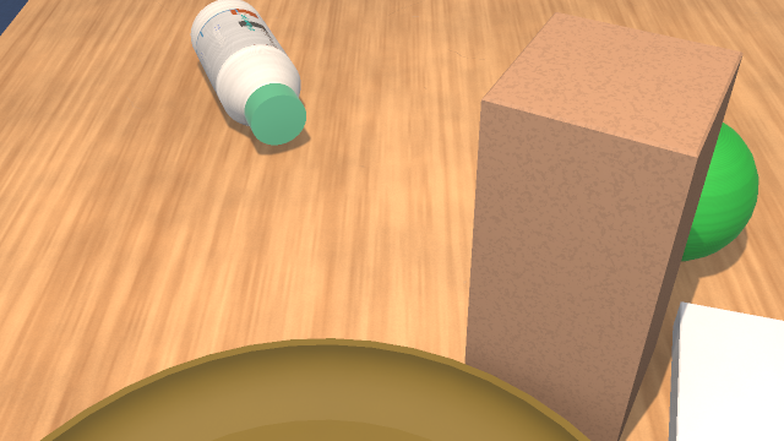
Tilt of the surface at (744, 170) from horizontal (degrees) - 50 degrees
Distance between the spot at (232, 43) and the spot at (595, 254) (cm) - 27.3 centimetres
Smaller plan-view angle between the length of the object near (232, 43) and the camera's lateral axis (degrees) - 66 degrees
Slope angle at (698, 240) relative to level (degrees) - 85 degrees
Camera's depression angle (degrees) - 41 degrees
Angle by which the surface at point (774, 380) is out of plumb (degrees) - 90 degrees
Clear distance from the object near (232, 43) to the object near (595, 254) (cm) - 15.2 centimetres
